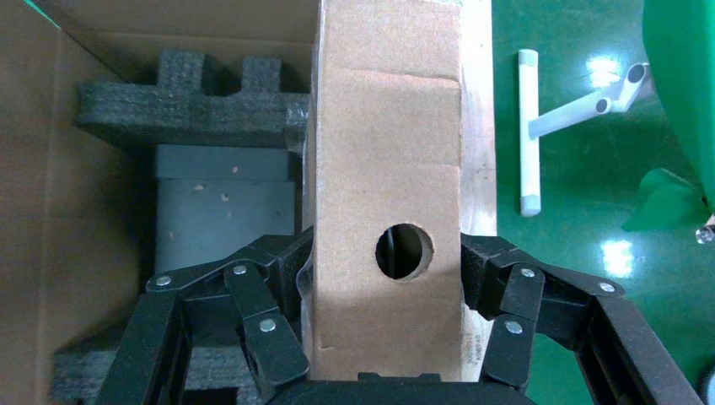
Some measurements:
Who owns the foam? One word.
Unknown
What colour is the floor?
The floor is green.
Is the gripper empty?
No, it isn't.
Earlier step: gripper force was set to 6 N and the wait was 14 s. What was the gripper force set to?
6 N
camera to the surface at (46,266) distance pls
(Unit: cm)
Measured from the camera, the surface at (46,266) is 32.3 cm away.
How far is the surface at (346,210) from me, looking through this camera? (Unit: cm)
From the lens, the surface at (346,210) is about 12.0 cm away.
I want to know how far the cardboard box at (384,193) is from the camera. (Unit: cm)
The cardboard box at (384,193) lies at roughly 12.2 cm from the camera.
